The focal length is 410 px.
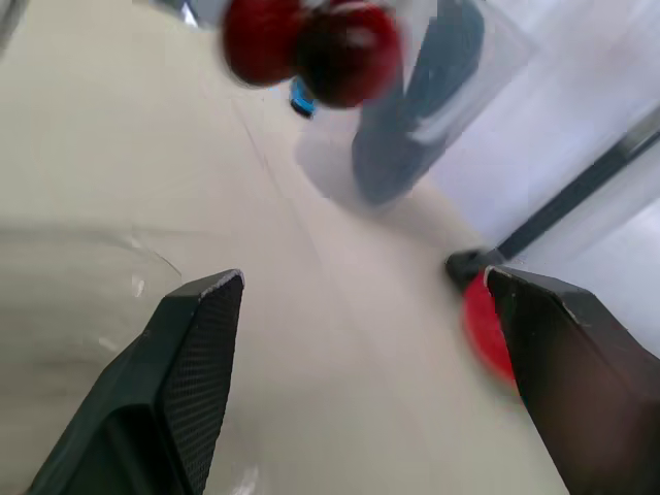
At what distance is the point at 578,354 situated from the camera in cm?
6.6

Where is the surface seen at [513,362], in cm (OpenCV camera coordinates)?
(4.0, 2.5, 8.9)

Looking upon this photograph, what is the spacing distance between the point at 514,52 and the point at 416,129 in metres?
0.117

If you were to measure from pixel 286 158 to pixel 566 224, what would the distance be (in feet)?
1.700

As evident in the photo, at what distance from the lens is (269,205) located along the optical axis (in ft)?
1.337

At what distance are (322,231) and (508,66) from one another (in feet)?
0.811

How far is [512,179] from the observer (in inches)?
30.14

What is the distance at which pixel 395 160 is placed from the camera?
45.3cm

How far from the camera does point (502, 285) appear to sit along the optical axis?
0.093 m

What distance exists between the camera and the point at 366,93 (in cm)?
9.0

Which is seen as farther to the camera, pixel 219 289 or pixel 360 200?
pixel 360 200

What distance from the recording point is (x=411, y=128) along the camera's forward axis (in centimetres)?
42.8

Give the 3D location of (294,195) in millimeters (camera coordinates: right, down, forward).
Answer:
(-39, -60, 448)

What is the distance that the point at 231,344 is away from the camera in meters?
0.089

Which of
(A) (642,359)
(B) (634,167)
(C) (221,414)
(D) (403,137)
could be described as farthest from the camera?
(B) (634,167)

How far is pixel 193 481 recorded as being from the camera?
0.217ft

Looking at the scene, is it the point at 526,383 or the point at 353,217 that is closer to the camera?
the point at 526,383

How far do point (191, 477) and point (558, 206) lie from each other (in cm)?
76.8

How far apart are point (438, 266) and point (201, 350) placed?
48.2cm

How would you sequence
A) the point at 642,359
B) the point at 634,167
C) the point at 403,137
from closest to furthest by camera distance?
the point at 642,359
the point at 403,137
the point at 634,167

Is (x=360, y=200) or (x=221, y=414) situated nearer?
(x=221, y=414)

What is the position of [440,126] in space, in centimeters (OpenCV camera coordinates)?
(11.5, -12.9, 41.9)
